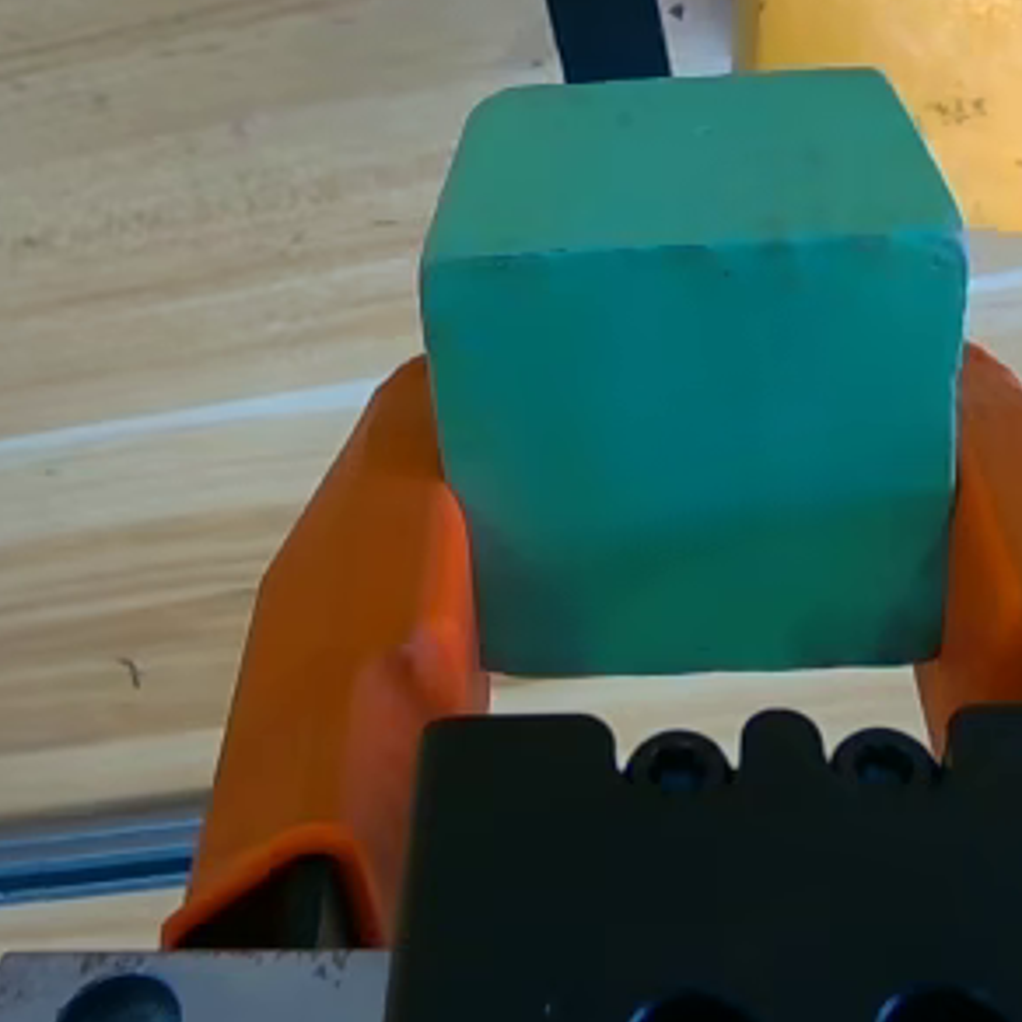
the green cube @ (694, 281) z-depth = 10 cm
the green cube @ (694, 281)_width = 4 cm
